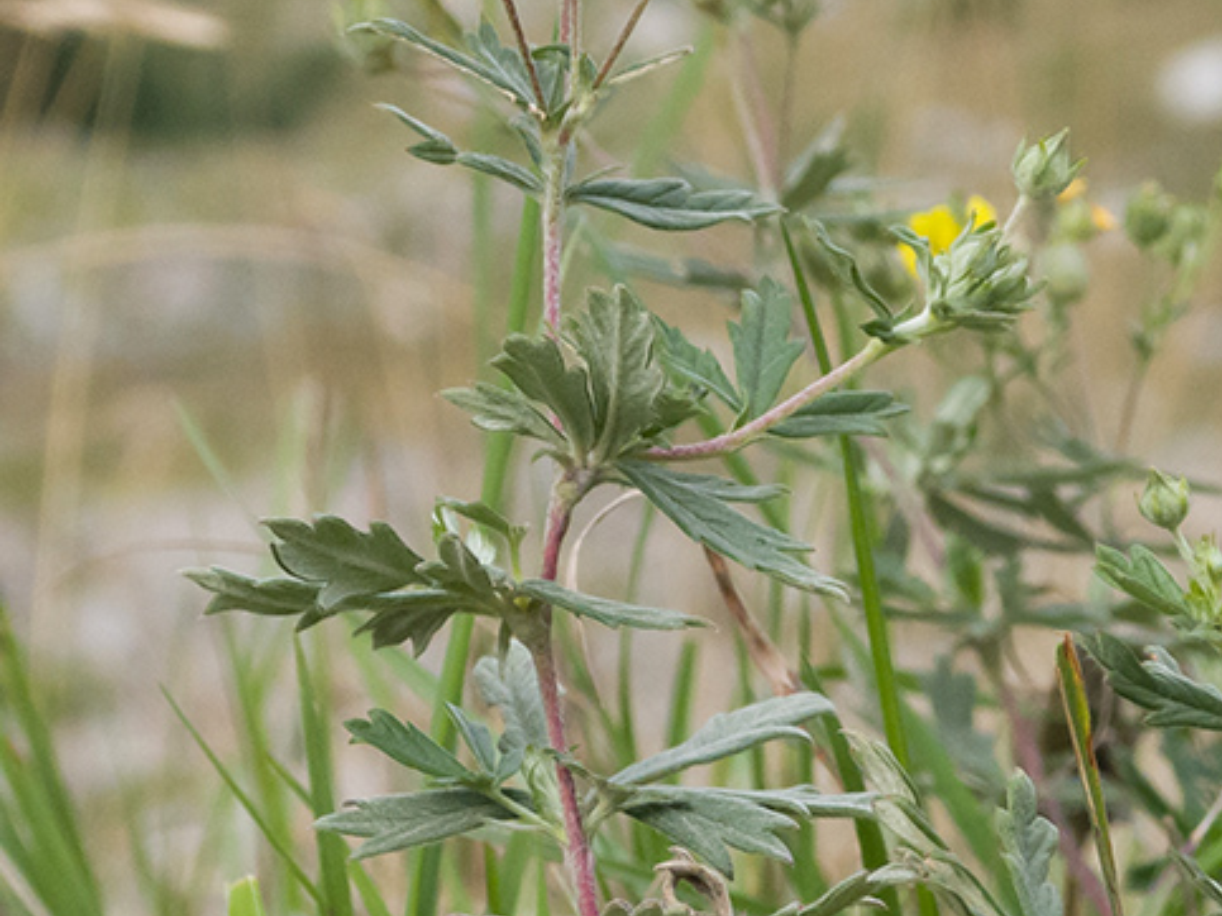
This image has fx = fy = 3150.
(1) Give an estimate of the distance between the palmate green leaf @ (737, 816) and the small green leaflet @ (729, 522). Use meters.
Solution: around 0.02m
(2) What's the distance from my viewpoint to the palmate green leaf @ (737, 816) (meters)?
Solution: around 0.24m
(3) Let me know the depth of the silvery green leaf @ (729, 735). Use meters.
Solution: around 0.25m
